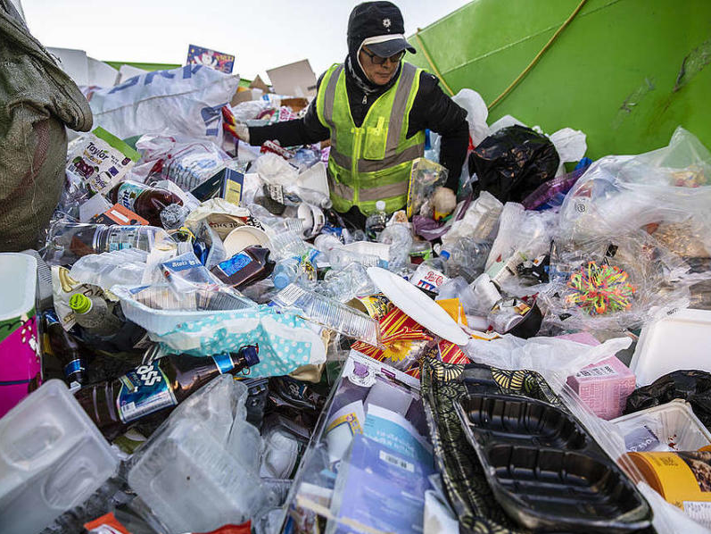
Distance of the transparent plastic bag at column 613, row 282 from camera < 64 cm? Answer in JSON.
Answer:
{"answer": false}
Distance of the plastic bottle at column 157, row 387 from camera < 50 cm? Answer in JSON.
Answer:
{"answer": false}
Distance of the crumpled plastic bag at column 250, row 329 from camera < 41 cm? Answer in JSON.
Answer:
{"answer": false}
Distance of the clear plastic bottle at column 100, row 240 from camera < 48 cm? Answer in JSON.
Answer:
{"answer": false}
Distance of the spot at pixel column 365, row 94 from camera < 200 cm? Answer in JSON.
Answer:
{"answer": true}
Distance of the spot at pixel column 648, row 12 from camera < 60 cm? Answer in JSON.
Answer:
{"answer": false}
